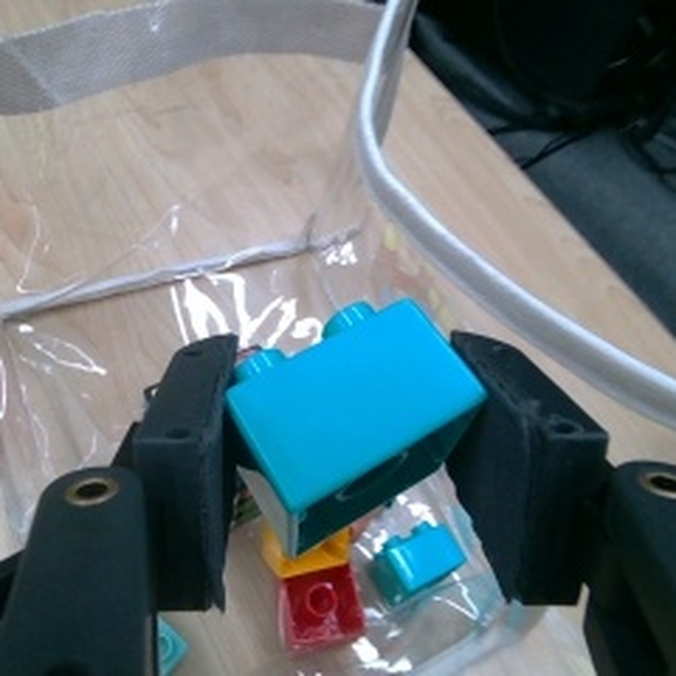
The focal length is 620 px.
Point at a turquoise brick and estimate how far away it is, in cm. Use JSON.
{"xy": [353, 412], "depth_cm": 8.0}
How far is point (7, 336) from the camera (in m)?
0.316
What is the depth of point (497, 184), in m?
0.457
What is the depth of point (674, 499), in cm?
6.3
